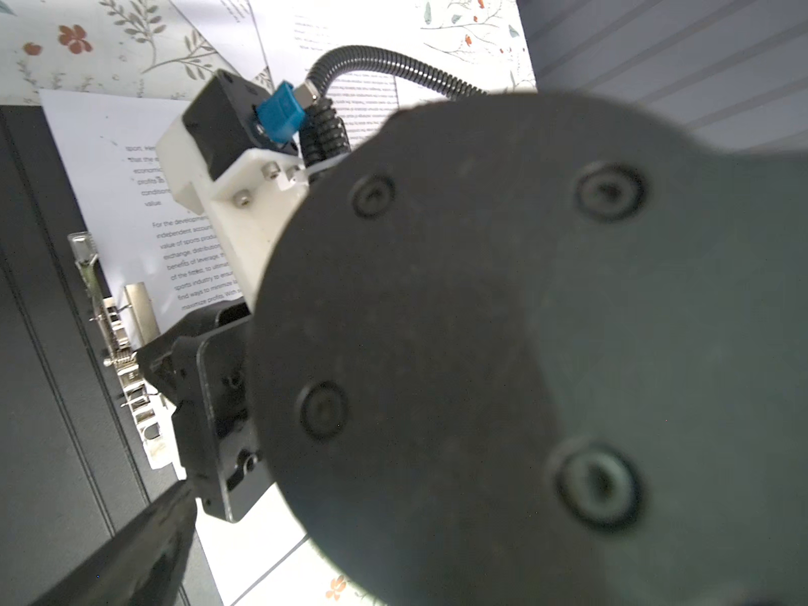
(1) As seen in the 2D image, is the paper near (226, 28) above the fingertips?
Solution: yes
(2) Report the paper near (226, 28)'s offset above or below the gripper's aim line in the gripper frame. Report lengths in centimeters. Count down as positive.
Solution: -14.8
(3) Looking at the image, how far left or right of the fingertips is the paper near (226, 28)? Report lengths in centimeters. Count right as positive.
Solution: -10.2
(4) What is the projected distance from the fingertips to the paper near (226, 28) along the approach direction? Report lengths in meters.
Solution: 0.267
